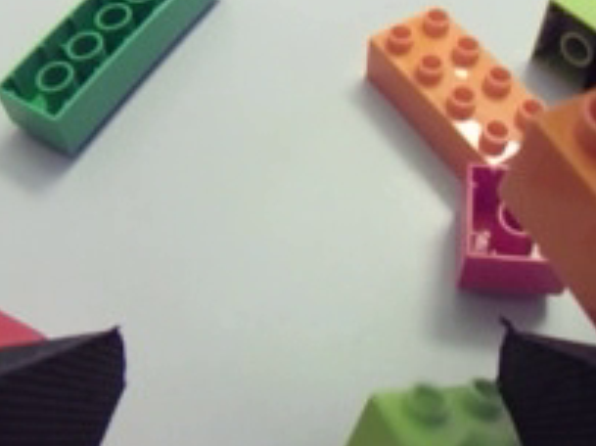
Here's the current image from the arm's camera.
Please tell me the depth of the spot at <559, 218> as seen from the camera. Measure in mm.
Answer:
around 90 mm
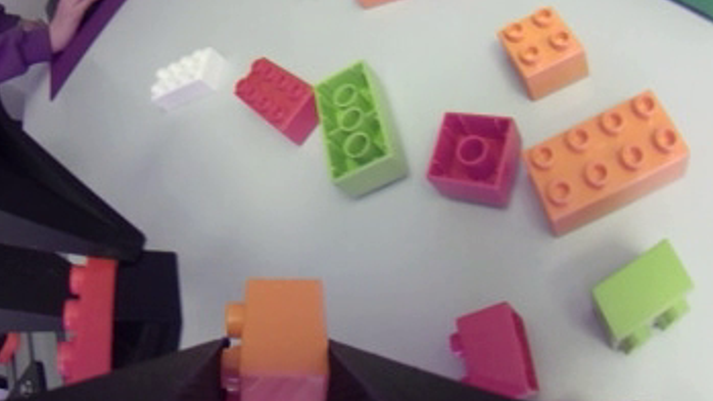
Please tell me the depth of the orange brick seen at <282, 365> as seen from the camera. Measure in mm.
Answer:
around 109 mm
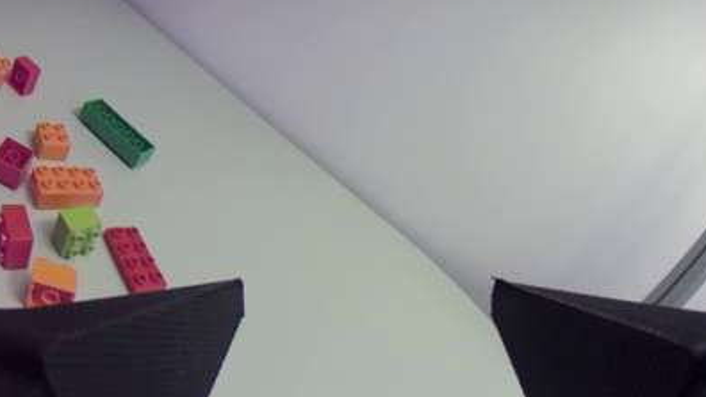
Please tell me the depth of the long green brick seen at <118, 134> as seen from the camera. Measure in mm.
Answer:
around 366 mm
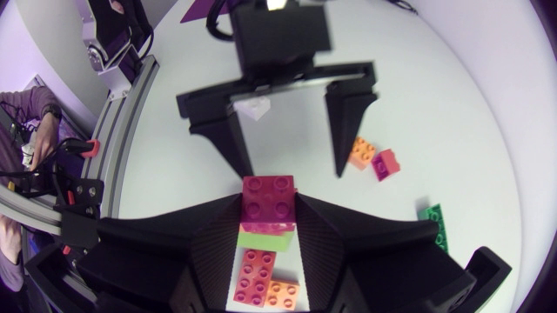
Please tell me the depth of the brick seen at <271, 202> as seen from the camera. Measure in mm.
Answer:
around 108 mm
